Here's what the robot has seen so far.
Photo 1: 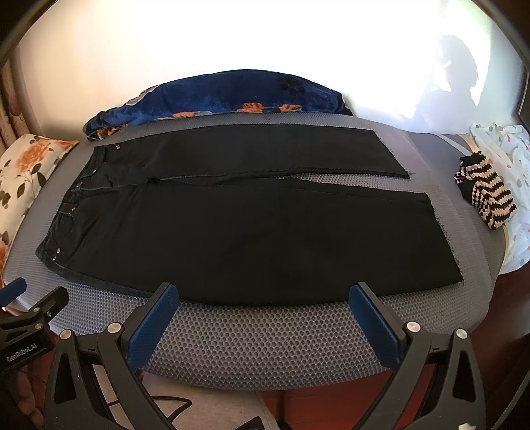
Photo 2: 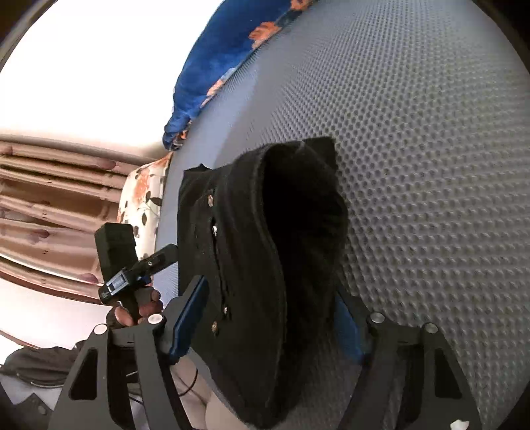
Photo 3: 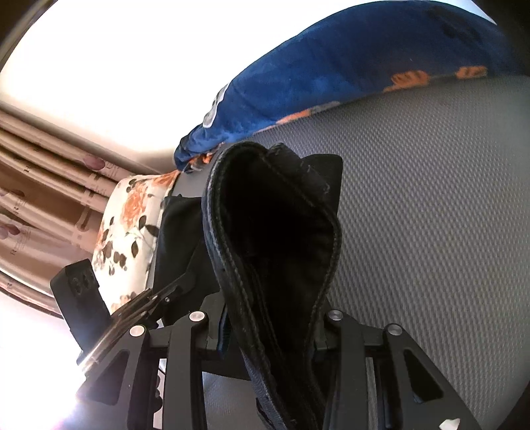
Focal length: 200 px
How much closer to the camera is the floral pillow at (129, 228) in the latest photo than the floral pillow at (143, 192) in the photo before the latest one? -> 173 millimetres.
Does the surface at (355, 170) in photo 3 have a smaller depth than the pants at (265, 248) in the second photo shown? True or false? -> False.
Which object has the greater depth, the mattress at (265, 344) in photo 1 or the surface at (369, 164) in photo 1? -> The surface at (369, 164) in photo 1.
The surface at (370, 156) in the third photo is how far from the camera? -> ~196 millimetres.
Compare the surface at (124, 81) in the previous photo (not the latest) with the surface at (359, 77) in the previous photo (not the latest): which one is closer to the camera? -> The surface at (359, 77) in the previous photo (not the latest).
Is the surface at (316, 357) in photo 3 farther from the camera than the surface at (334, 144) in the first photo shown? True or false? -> False.
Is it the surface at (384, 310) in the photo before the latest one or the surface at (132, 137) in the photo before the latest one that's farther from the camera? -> The surface at (132, 137) in the photo before the latest one.
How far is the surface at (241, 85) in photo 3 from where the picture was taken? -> ~263 millimetres.
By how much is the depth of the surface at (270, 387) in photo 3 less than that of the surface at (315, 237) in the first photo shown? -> 192 millimetres.
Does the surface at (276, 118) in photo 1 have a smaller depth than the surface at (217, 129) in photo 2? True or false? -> False.
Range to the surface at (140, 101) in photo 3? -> ~419 millimetres.
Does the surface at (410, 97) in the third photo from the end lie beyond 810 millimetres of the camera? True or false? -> False.
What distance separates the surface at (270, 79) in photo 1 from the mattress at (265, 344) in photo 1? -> ~549 millimetres.
